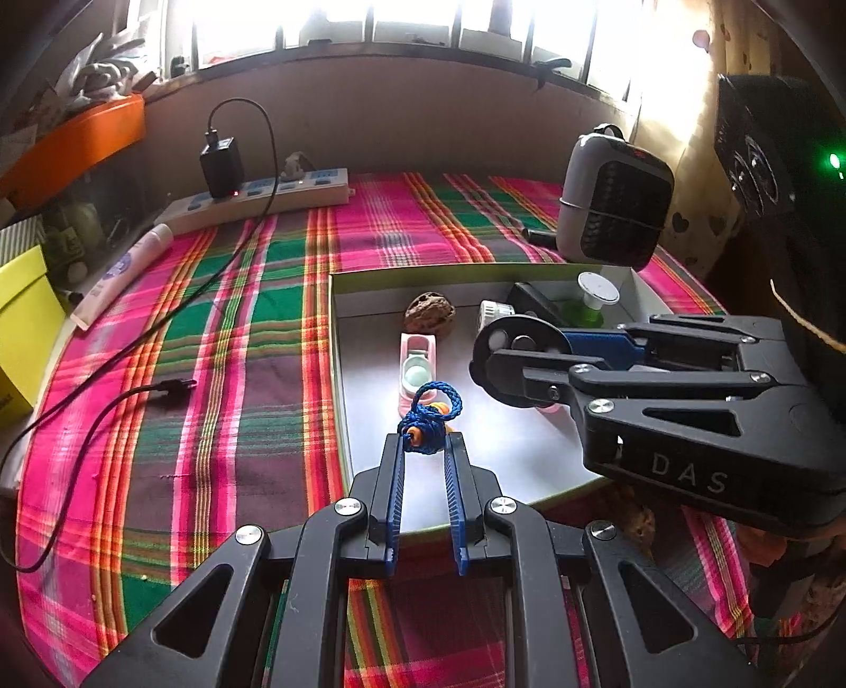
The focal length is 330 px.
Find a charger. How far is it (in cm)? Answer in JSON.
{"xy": [221, 165], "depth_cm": 26.7}
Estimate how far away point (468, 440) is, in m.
0.16
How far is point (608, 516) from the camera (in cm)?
12.2
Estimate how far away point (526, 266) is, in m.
0.21
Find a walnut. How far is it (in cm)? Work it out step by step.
Pixel: (430, 314)
Opposite edges: (406, 311), (455, 314)
Span in pixels = √((455 - 406)² + (314 - 311)²) = 49 px
Actual span ≈ 2.8 cm
Depth = focal length × actual span / span in pixels = 330 × 2.8 / 49 = 18.9 cm
